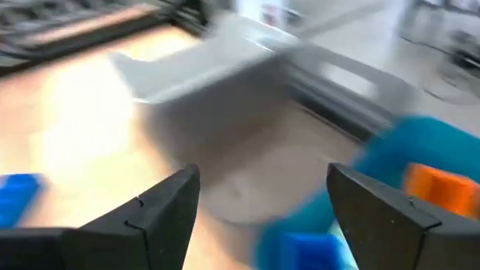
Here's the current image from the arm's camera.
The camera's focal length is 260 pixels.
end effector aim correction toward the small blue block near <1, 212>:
220 mm left / 95 mm down
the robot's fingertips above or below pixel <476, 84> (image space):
below
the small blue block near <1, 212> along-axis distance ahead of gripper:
95 mm
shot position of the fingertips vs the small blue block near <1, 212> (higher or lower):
higher
